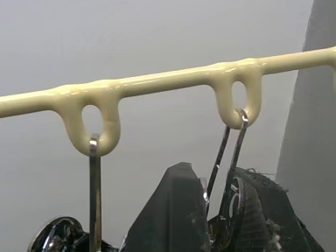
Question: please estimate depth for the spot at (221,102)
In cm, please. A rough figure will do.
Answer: 12 cm.

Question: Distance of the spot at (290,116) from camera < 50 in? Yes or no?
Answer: Yes.

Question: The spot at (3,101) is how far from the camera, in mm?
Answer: 102 mm.

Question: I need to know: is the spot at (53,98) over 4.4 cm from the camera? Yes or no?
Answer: Yes.

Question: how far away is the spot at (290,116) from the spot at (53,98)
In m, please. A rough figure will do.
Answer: 0.90 m.

